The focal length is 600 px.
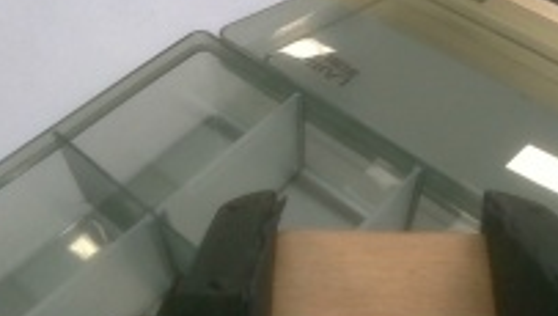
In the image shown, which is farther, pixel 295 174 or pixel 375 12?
pixel 375 12

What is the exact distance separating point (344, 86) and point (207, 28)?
2.96 inches

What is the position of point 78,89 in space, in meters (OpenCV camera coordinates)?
(-0.085, -0.029, 0.267)

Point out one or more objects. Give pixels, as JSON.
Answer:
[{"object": "open smoky-clear plastic compartment box", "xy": [20, 240]}]

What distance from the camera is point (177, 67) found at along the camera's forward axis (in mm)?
215

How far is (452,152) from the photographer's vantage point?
0.774ft

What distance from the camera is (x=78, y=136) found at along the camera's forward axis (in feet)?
0.65

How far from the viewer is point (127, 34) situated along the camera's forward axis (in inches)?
11.31

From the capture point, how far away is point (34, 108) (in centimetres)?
26.0

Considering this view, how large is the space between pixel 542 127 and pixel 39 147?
0.19m

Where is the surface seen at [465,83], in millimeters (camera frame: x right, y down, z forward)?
(82, -32, 259)

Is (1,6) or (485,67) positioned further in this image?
(1,6)

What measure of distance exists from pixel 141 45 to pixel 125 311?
0.452 feet

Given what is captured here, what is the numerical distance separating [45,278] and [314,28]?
15.4cm

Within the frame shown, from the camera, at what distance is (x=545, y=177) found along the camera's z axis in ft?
0.74

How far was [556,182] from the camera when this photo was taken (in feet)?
0.74

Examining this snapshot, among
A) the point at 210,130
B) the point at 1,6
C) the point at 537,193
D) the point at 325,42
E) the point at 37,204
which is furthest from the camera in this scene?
the point at 1,6

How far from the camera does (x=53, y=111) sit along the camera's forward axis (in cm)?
25.9
